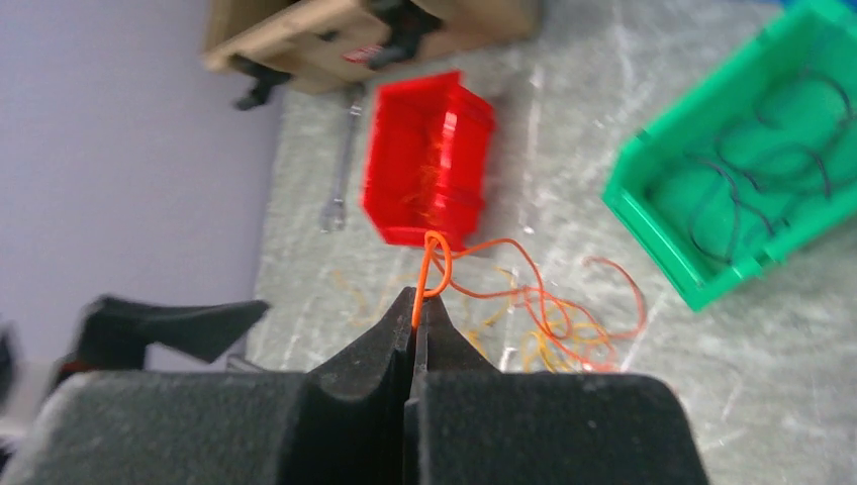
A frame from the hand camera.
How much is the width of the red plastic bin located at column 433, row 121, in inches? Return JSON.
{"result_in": 5.2}

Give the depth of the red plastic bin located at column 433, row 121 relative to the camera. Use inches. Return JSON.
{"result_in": 21.6}

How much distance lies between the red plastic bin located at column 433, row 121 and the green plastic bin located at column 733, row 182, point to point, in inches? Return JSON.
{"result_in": 13.0}

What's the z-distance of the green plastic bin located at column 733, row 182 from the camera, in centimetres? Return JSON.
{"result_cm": 33.8}

